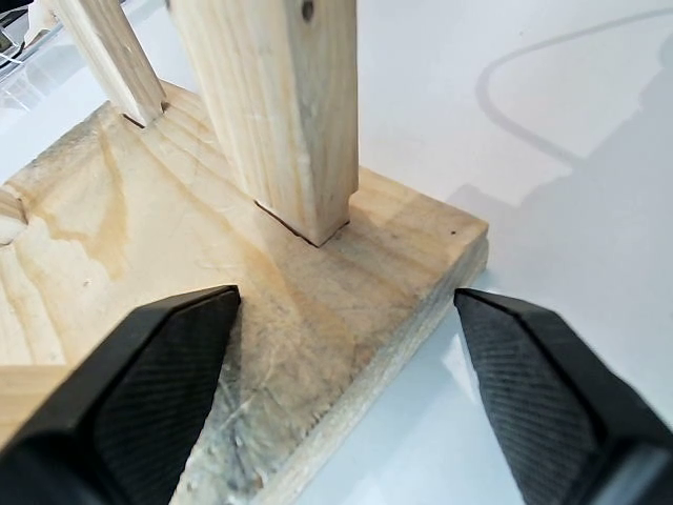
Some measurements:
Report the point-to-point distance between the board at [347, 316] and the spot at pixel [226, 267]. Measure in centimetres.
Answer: 4.9
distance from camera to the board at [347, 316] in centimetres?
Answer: 8.9
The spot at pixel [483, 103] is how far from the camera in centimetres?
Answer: 16.3
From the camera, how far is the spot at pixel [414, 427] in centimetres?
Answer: 10.0
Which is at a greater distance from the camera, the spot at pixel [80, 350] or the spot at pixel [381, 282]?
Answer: spot at pixel [80, 350]
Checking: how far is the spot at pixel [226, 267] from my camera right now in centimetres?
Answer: 11.1
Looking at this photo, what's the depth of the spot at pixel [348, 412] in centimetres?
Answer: 9.1
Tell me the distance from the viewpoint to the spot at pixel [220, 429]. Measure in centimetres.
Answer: 8.2
